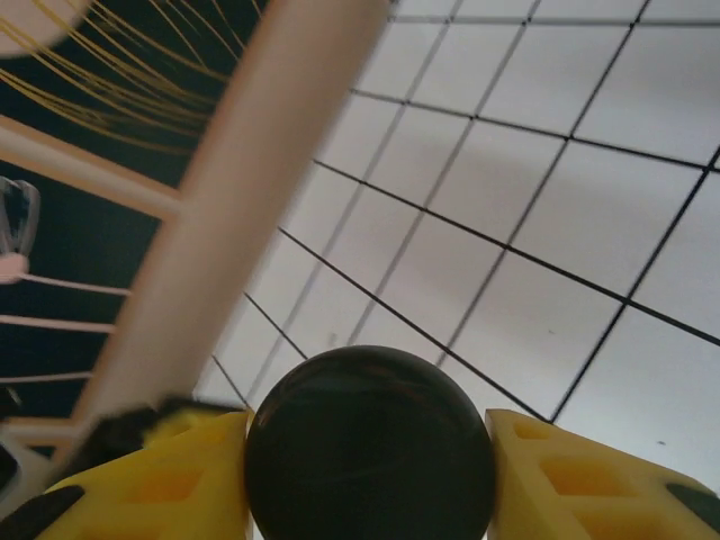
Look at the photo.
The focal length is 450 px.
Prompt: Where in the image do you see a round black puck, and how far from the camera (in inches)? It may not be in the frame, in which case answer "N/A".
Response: (368, 432), 3.1 in

